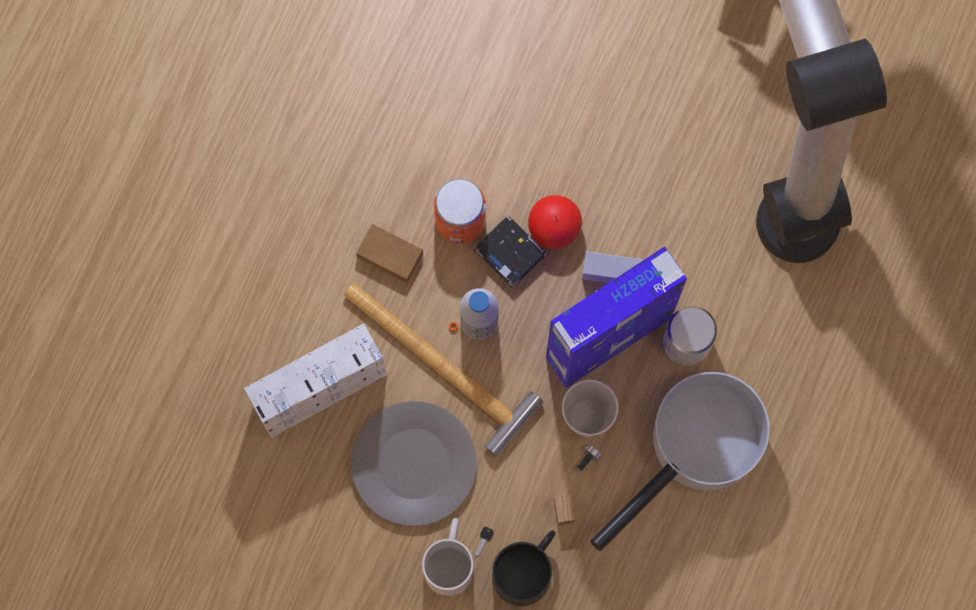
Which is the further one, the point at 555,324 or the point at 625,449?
the point at 625,449

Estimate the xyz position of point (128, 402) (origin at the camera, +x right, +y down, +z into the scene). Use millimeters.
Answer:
(-550, 149, 3904)

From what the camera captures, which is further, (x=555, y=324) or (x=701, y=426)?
(x=701, y=426)

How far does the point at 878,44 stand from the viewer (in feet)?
13.166

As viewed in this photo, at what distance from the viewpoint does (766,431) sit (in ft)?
12.495

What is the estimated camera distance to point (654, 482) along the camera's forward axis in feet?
12.402

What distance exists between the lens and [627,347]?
391.8 cm

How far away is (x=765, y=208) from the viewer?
392.7 centimetres

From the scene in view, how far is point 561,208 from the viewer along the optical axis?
388.5 cm

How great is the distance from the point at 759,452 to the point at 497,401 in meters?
0.403

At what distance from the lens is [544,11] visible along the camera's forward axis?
402.3cm

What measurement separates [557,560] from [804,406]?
1.467ft

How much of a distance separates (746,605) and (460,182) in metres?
0.770

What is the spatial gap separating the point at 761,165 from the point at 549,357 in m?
0.458

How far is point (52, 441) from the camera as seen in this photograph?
389.2 centimetres

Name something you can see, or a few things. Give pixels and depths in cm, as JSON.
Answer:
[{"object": "bolt", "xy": [589, 457], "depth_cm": 387.0}, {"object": "bottle", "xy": [479, 313], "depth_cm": 378.7}]

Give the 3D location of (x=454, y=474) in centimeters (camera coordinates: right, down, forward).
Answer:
(-5.2, 25.8, 387.5)
